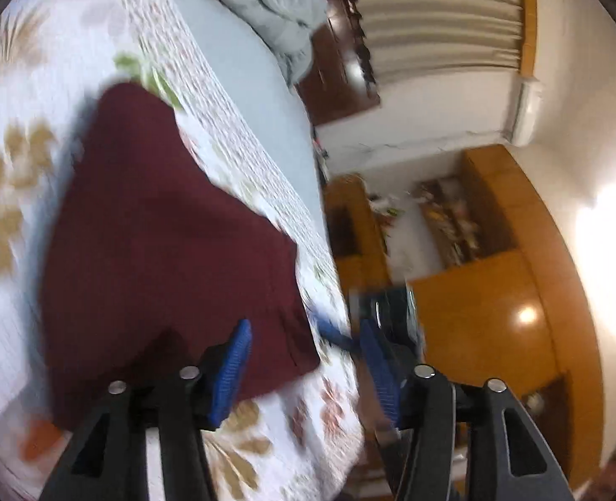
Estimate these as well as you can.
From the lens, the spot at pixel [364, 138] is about 88.2 inches away.
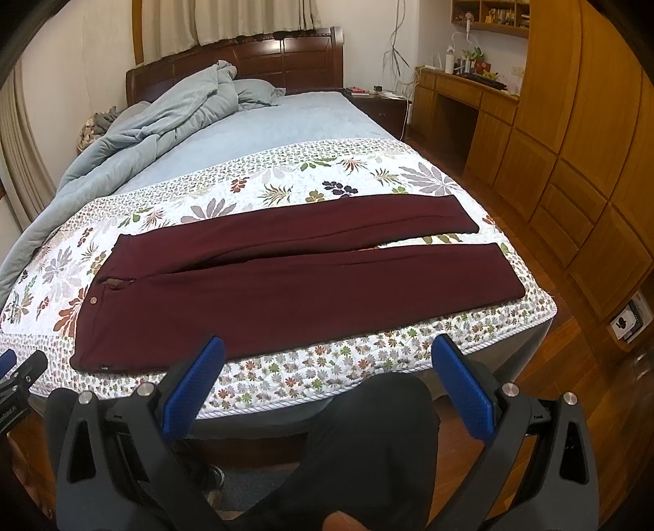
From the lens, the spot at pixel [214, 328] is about 14.1 inches away.
